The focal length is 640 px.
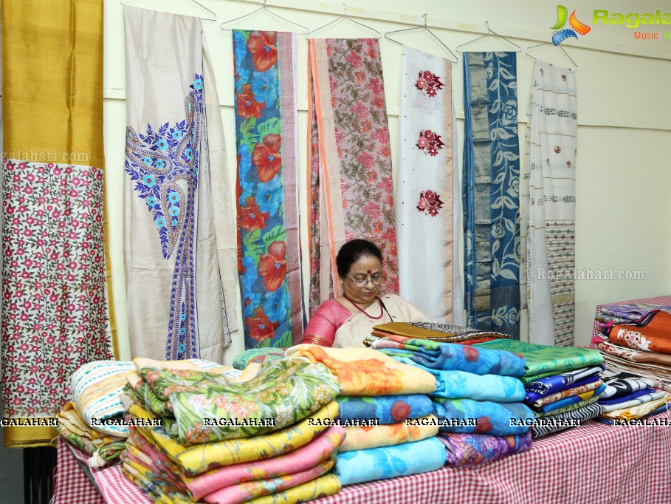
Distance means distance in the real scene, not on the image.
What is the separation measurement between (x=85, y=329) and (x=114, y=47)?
1.23 meters

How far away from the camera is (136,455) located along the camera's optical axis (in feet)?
4.24

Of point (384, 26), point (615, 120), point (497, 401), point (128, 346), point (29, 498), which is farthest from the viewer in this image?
point (615, 120)

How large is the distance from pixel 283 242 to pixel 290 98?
71 cm

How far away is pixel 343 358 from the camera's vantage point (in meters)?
1.43

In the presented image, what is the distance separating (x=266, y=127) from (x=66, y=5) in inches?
38.8

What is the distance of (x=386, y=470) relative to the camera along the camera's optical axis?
129 centimetres

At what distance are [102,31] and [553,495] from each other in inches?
97.2

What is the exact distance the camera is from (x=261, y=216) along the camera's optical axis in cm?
312

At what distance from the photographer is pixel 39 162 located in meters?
2.61

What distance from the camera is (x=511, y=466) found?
1.46m

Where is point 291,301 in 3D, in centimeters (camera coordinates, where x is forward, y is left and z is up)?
(321, 22, -24)

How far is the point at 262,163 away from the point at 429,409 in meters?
1.99

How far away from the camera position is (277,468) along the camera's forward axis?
1162 mm

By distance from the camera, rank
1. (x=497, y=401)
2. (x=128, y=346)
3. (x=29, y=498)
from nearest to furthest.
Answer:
(x=497, y=401) → (x=29, y=498) → (x=128, y=346)

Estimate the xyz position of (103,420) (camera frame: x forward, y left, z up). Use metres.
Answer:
(1.42, 0.51, -0.37)

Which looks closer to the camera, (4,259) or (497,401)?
(497,401)

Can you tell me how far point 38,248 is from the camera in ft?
8.57

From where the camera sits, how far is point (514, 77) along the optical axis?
3778 mm

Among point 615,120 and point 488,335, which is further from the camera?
point 615,120

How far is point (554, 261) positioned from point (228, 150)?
2181mm

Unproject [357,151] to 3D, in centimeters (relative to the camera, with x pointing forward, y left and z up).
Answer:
(333, -12, 52)

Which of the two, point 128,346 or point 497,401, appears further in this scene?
point 128,346
